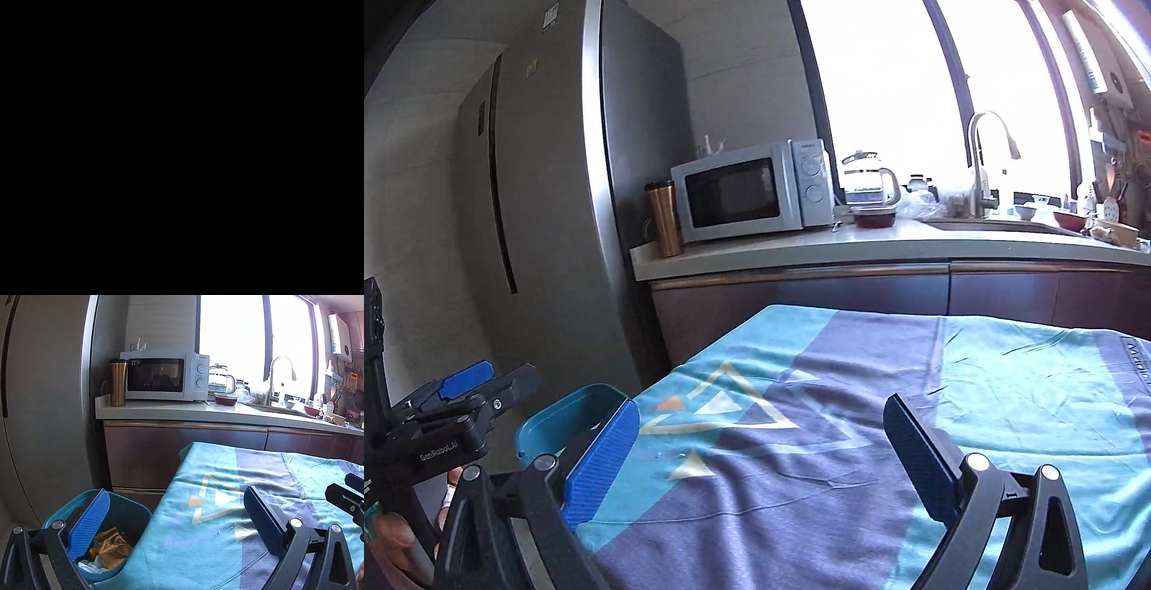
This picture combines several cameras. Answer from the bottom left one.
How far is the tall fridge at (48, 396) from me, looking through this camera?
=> approx. 45.6 centimetres
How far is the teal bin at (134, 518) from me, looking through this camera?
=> approx. 32.6 centimetres
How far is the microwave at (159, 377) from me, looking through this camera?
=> approx. 75.8 centimetres
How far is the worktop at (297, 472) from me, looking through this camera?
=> approx. 37.6 centimetres
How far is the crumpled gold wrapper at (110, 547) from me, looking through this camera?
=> approx. 30.2 centimetres
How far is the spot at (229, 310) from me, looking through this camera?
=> approx. 105.6 centimetres
